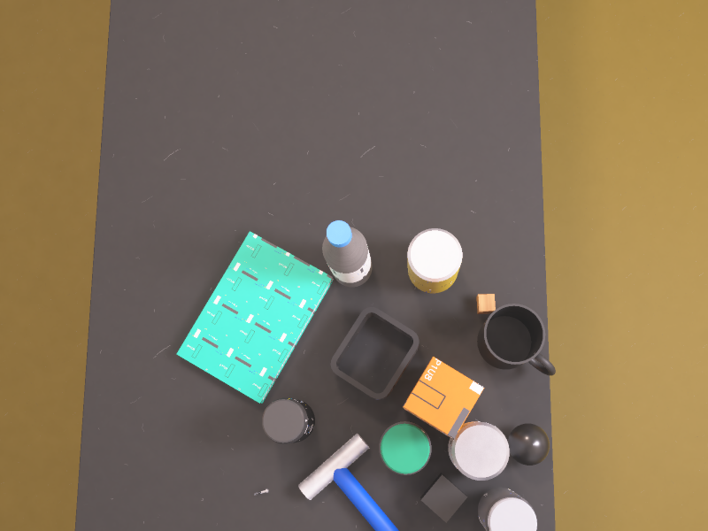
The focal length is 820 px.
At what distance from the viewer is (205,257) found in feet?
4.055

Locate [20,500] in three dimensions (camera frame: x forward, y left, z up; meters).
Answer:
(1.863, 0.760, -0.536)

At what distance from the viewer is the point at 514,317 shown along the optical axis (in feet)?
3.863

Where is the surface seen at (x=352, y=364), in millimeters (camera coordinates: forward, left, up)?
(1188, 2, -144)

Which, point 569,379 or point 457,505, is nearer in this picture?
point 457,505

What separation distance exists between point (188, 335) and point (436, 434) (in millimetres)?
388

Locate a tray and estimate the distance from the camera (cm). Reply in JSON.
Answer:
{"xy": [375, 353], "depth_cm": 118.8}

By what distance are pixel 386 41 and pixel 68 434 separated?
3.904ft

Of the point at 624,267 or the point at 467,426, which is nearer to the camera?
the point at 467,426

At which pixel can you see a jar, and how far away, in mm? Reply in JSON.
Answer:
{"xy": [288, 420], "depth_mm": 1072}

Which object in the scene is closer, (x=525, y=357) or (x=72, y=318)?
(x=525, y=357)

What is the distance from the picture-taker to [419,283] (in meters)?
1.153

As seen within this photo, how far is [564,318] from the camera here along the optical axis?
1.855 m

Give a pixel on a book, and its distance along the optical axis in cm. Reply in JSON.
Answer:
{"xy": [255, 317], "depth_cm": 119.5}

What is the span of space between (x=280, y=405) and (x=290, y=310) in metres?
0.167

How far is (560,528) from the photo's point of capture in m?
1.772

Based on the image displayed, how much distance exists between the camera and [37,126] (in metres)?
2.032

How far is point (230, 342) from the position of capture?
1190 mm

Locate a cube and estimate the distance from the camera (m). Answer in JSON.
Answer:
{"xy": [443, 497], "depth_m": 1.104}

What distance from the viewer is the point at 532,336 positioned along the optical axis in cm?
116.2

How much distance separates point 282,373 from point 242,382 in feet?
0.200
